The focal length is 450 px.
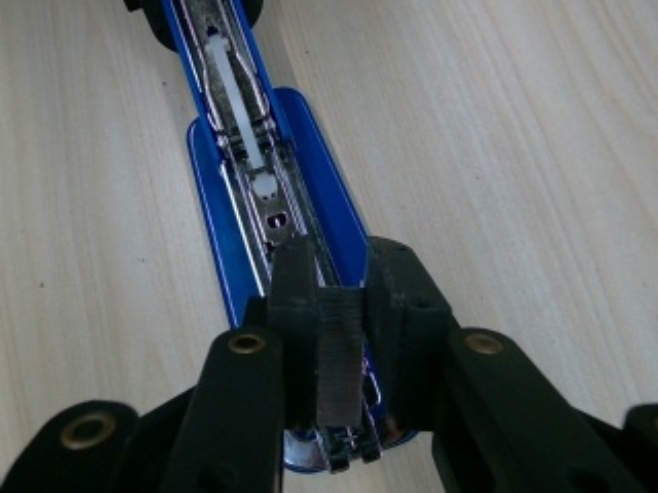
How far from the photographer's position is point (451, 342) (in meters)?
0.074

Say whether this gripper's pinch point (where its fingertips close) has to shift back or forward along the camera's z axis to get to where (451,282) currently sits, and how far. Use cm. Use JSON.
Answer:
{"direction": "forward", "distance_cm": 5.0}

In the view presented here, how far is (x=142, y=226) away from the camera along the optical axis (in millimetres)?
169

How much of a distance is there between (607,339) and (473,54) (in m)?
0.117

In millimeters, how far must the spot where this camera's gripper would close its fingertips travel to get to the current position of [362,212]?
60

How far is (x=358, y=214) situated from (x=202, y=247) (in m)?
0.060

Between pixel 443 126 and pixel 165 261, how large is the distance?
0.118 metres

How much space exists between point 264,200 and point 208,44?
0.056m

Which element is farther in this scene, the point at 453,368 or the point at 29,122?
the point at 29,122

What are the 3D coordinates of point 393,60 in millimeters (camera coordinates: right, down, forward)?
(26, -75, 181)

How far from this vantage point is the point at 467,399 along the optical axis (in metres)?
0.064

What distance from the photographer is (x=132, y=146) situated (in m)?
0.176

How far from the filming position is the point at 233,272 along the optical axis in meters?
0.154

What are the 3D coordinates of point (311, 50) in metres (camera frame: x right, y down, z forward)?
(-0.007, -0.080, 0.182)

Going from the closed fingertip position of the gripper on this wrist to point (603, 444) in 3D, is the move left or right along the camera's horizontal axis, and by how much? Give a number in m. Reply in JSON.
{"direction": "right", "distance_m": 0.030}

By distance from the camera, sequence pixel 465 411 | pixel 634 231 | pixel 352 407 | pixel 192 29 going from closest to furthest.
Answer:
pixel 465 411, pixel 352 407, pixel 192 29, pixel 634 231

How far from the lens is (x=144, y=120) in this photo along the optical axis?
0.178 meters

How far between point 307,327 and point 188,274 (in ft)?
0.336

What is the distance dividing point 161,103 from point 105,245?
62mm

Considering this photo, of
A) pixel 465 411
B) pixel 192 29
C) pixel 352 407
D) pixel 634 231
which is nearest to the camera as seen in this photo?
pixel 465 411

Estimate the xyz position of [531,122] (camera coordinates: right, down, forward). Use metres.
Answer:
(0.077, -0.047, 0.174)

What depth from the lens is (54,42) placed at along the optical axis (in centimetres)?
18.6

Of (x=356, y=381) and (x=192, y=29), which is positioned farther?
(x=192, y=29)

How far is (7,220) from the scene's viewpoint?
17.1 cm

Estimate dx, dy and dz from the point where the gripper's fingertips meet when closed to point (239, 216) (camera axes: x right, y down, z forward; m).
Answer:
(-0.031, -0.016, 0.033)

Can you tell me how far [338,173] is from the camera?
0.535ft

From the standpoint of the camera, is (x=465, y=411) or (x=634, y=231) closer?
(x=465, y=411)
